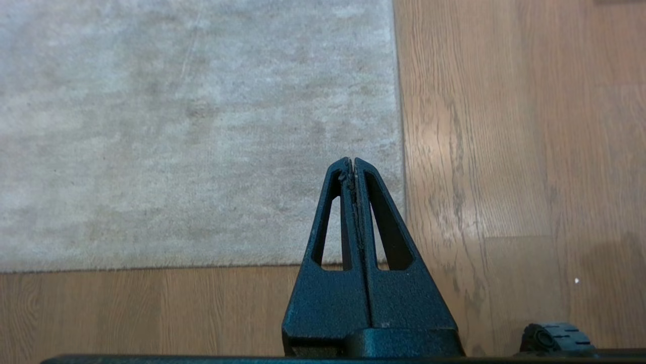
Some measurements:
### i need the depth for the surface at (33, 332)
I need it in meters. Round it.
About 0.68 meters.

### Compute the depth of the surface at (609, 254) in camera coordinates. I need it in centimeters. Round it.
I'd say 61 centimeters.

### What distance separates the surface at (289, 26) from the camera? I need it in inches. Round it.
29 inches, roughly.

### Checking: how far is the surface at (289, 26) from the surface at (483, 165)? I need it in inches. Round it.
My estimate is 21 inches.

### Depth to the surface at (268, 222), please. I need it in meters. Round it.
0.66 meters or so.

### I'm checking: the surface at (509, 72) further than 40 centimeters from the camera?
yes

